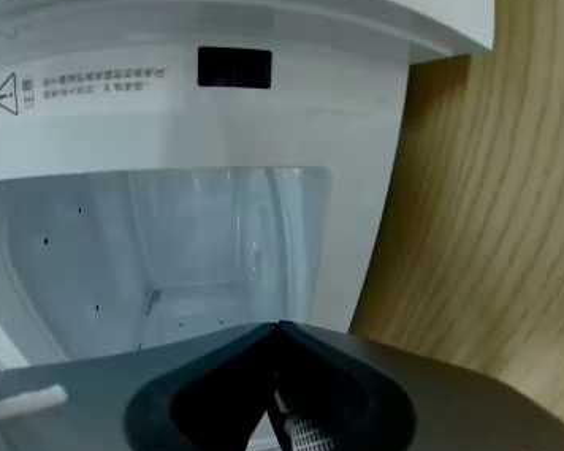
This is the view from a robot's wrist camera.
Q1. I want to know how far point [254, 90] is from the camera. Give it in metres.
A1. 0.064 metres

Q2. What's the camera depth reading for the warning label at [91, 86] in metres?
A2. 0.051 metres

Q3. Depth of point [358, 105] from the viewer in metres?
A3. 0.074 metres

Q4. Estimate the camera's range to point [411, 168]. Give it in metres.
A4. 0.101 metres

Q5. I need to know: is point [336, 143] nearer the camera than point [227, 261] is?
A5. Yes

